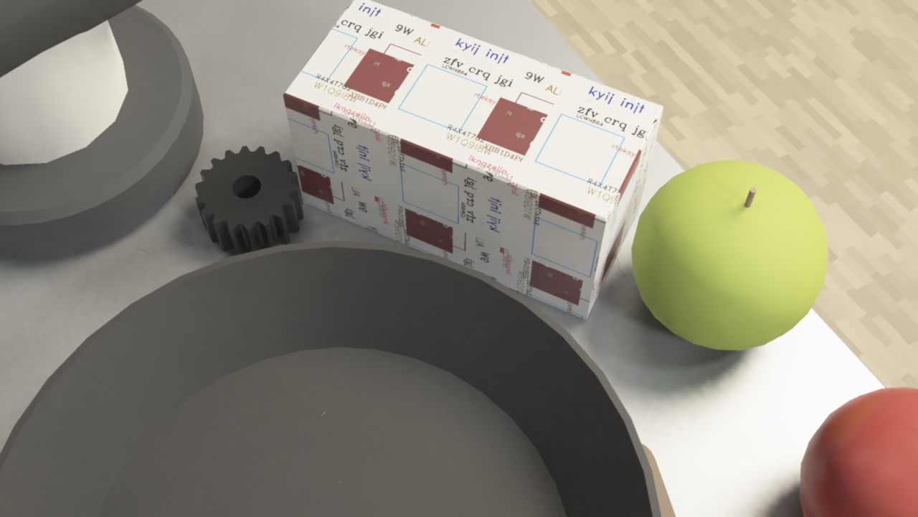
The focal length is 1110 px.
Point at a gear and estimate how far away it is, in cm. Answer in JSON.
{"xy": [249, 200], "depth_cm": 48.8}
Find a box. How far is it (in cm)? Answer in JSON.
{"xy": [471, 152], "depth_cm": 43.3}
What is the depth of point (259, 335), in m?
0.460
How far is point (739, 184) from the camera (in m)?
0.433
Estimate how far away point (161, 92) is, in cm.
50.4
